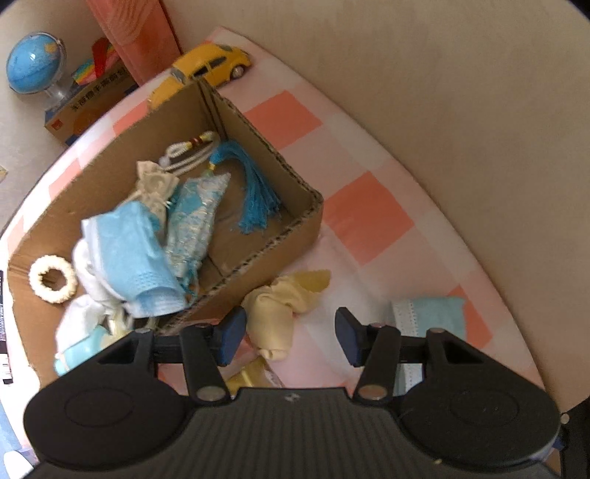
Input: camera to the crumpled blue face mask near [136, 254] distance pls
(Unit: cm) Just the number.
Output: 12.6
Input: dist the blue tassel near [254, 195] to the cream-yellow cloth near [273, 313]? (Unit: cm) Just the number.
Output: 8.5
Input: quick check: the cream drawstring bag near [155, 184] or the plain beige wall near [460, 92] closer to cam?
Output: plain beige wall
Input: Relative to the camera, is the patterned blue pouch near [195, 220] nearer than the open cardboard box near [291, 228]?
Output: no
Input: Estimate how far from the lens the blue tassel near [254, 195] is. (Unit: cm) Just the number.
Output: 19.4
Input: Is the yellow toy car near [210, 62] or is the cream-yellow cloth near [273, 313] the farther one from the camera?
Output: yellow toy car
